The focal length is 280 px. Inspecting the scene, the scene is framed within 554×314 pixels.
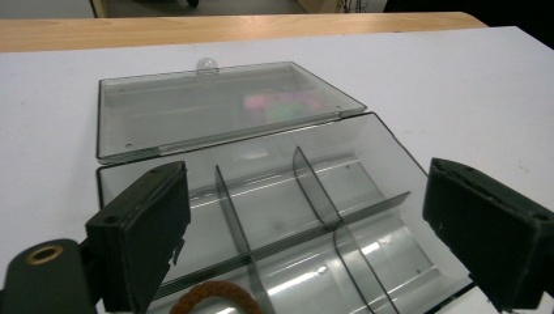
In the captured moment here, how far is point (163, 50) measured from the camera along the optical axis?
281 millimetres

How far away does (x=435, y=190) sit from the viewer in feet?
0.29

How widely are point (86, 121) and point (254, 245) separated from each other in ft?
0.51

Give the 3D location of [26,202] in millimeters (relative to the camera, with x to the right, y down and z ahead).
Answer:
(-148, 27, 166)

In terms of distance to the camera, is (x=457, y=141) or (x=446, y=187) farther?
(x=457, y=141)

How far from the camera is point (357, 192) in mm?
217

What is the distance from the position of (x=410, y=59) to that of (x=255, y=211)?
309 millimetres

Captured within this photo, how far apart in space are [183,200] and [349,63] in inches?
11.75

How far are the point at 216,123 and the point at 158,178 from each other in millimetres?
157

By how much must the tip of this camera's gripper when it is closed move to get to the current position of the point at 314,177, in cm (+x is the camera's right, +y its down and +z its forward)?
(1.5, 0.6, 7.3)

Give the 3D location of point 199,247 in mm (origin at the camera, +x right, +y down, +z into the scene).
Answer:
(-46, 54, 167)

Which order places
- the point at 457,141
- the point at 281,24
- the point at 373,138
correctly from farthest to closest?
the point at 281,24 > the point at 457,141 > the point at 373,138

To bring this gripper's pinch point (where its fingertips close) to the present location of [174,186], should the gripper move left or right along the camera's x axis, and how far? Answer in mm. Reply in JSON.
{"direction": "left", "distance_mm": 39}

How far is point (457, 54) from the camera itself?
40.9 cm

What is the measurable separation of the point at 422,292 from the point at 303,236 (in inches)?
3.38

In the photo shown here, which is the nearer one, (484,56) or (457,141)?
(457,141)

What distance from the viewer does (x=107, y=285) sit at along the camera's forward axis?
0.198 ft

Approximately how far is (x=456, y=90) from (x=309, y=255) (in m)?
0.30

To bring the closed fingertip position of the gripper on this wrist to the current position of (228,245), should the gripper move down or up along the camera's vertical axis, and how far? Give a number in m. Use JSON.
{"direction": "down", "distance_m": 0.046}

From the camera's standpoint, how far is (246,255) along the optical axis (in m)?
0.15

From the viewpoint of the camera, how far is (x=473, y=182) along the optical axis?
0.07 meters

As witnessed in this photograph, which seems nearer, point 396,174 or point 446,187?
point 446,187

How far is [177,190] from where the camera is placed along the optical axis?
82 mm

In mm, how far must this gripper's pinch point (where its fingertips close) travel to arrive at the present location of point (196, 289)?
82

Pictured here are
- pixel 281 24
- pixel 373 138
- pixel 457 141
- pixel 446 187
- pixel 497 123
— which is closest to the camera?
pixel 446 187

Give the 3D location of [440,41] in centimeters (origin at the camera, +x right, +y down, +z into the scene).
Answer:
(24.7, -17.5, 42.5)

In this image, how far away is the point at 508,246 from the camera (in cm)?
6.4
